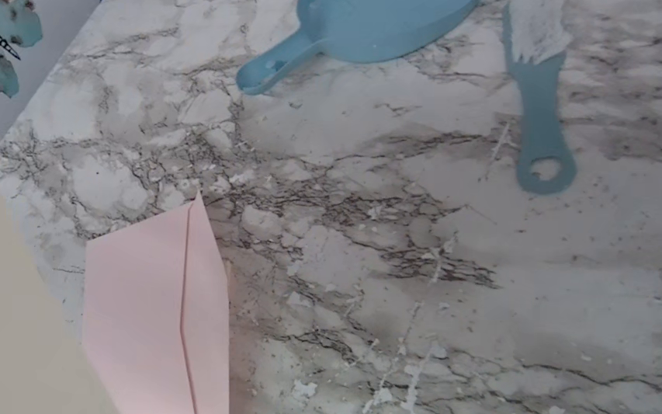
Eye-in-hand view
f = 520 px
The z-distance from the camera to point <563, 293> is 33 centimeters.
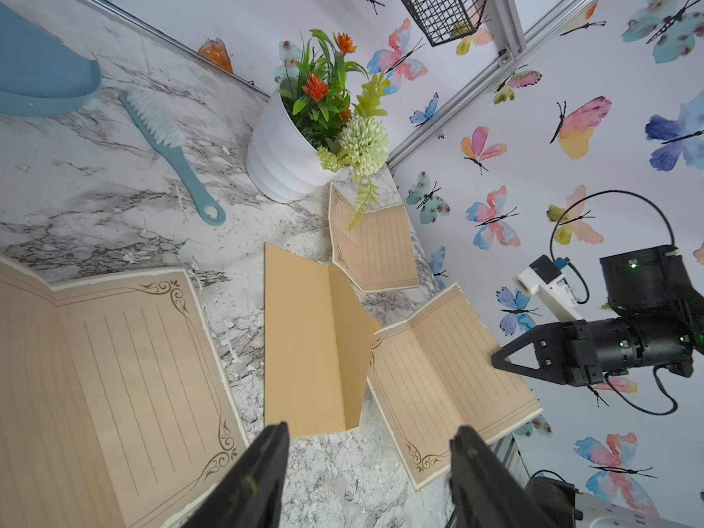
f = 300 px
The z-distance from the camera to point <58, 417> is 20 centimeters.
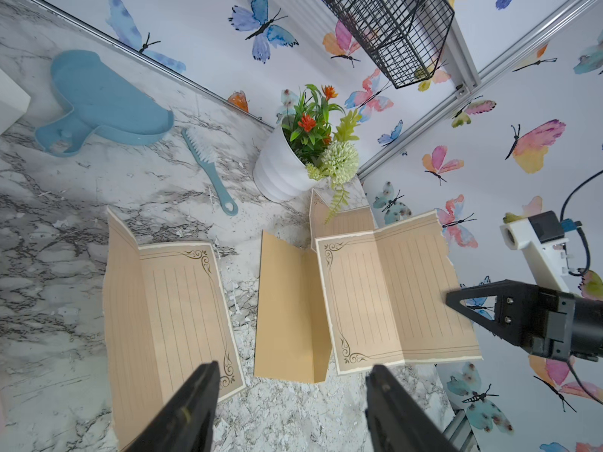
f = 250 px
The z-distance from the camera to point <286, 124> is 44 centimeters.
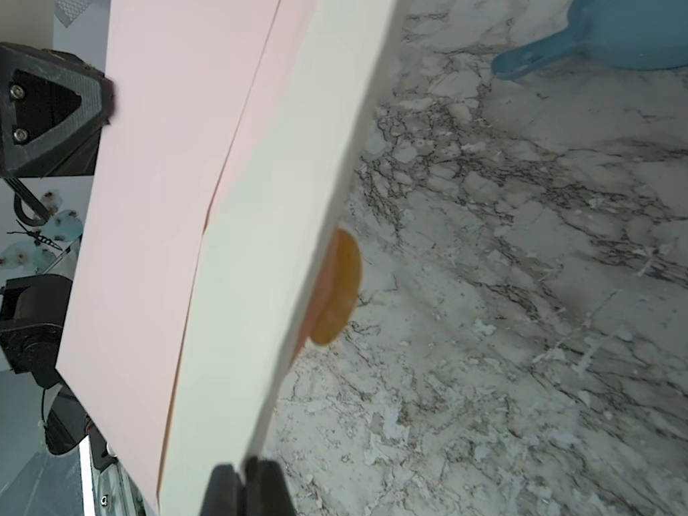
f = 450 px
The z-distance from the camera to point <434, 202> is 46 centimeters.
